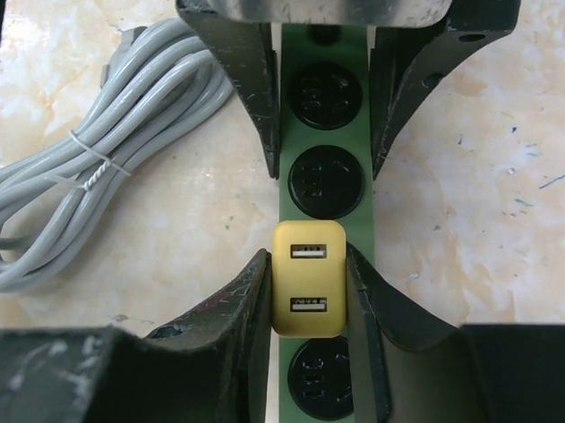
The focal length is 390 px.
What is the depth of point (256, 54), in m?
0.124
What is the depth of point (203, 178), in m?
0.219
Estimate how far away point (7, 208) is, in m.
0.184
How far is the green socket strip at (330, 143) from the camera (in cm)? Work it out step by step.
Real size ≈ 4.4 cm
Edges: (281, 143), (370, 143)
Size in pixels = 370 − 281 = 89 px
Depth = focal length × real size / size in pixels = 390 × 4.4 / 89 = 19.3 cm
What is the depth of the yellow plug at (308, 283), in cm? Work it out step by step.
Real size ≈ 4.0 cm
Edges: (308, 221), (308, 337)
Size in pixels = 337 − 221 = 116 px
Depth = focal length × real size / size in pixels = 390 × 4.0 / 116 = 13.4 cm
